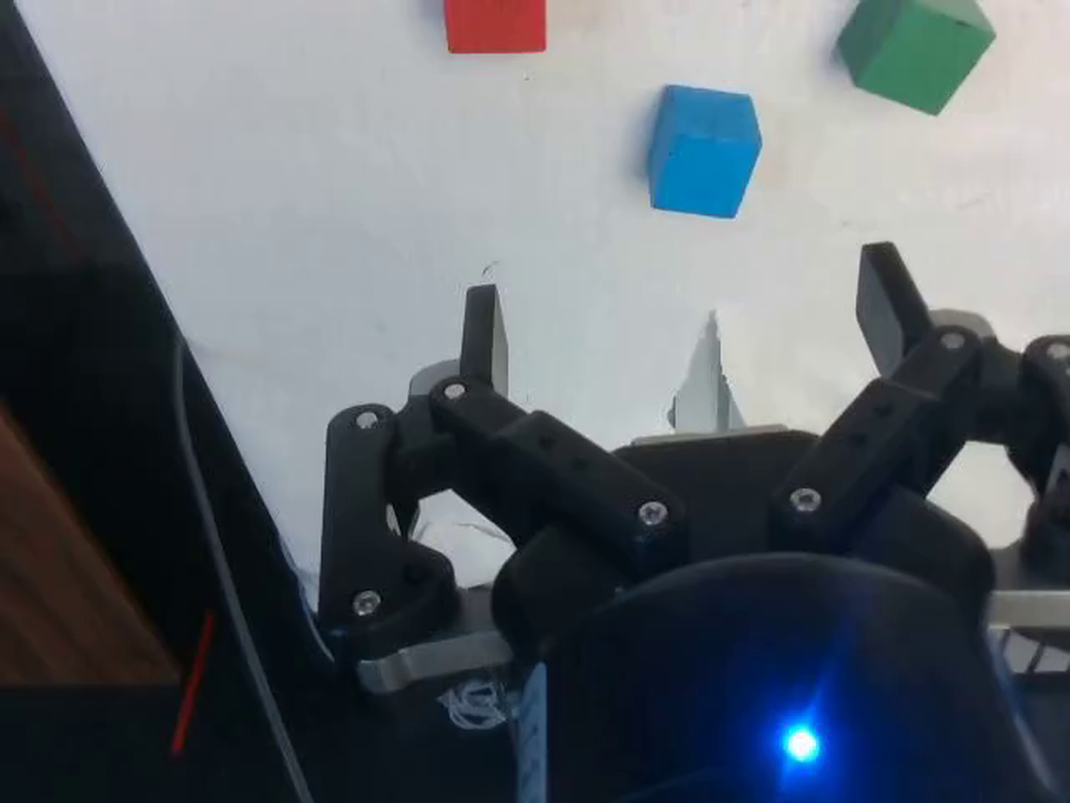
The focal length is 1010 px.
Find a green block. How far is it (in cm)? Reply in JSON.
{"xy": [917, 52], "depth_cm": 50.0}
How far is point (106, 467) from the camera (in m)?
1.620
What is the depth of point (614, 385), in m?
0.747
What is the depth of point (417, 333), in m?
0.713
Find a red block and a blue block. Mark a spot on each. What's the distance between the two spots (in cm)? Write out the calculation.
Red block: pixel (494, 25), depth ≈ 49.6 cm
Blue block: pixel (703, 149), depth ≈ 54.1 cm
Difference in the image plane ≈ 11.9 cm
Depth difference = 54.1 - 49.6 = 4.5 cm
Distance = sqrt(difference in the image plane^2 + depth difference^2) = sqrt(11.9^2 + 4.5^2) = 12.7 cm
